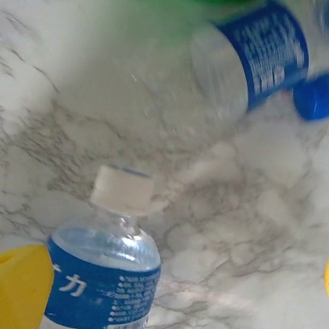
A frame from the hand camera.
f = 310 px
Guess how far the blue-labelled bottle @ [104, 285] is from the lens. Give it in inches.
5.5
Guess how far the surface at [162, 161] is from the lens. Give it in inches.
8.0
Guess how far the surface at [328, 127] is from the lens. Give it in inches.
8.7
